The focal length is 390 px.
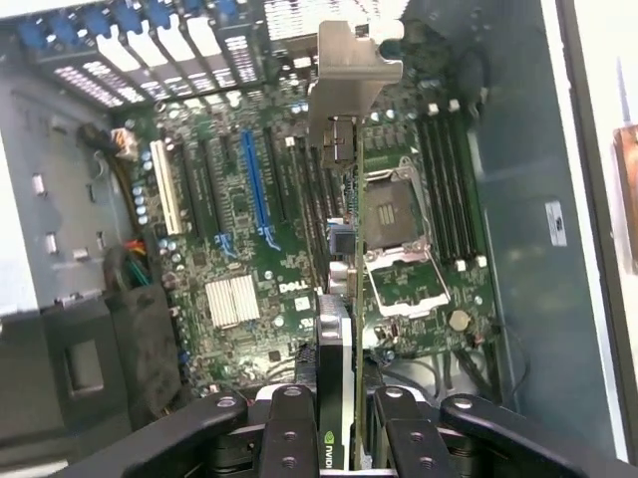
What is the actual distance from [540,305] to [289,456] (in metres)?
0.292

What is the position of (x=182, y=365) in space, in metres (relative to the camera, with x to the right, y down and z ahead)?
(-0.129, 0.117, 0.374)

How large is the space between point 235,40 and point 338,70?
197 millimetres

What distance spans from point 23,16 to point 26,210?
0.369ft

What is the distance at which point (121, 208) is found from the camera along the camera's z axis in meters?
0.354

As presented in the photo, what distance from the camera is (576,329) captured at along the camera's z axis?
0.259 metres

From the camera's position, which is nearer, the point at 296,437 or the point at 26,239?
the point at 296,437

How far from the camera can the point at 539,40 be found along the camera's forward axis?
23.8cm

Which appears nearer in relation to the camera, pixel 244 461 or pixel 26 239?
pixel 244 461

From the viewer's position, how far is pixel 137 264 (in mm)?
334

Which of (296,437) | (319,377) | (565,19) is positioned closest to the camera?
(296,437)

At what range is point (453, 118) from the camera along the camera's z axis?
0.372 meters

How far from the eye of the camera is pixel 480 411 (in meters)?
0.095

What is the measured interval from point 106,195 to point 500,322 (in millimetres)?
381

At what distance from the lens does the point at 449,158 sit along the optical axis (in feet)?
1.230

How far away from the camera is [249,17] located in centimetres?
26.4

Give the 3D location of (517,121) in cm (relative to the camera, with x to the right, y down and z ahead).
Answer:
(14.9, -9.1, 29.1)
